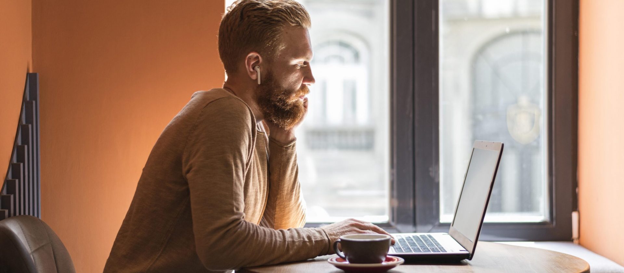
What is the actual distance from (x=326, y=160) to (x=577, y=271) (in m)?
1.32

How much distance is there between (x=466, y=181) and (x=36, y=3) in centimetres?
164

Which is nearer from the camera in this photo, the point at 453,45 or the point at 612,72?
the point at 612,72

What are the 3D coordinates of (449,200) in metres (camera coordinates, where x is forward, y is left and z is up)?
(2.21, -0.60, -0.28)

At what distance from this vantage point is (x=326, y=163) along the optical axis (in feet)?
7.43

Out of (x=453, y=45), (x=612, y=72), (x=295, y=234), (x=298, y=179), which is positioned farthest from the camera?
(x=453, y=45)

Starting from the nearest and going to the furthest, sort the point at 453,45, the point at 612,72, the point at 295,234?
the point at 295,234 < the point at 612,72 < the point at 453,45

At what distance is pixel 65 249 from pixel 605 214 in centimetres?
193

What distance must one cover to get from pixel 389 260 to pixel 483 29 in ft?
4.97

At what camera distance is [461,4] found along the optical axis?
7.25ft

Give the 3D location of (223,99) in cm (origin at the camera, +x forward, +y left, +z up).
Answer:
(114, 20, 8)

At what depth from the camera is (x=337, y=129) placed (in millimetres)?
2260

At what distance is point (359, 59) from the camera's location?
2236 millimetres

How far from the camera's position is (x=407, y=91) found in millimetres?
2160

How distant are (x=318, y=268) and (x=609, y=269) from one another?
4.21 ft

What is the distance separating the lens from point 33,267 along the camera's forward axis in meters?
1.30

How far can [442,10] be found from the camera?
7.24 ft

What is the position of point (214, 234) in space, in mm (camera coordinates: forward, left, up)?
(1004, 195, -196)

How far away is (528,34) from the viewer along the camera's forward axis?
87.6 inches

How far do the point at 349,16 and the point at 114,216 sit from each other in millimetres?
1279

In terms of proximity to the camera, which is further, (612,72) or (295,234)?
(612,72)

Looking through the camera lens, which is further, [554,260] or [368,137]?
[368,137]

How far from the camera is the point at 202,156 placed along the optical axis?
3.43ft
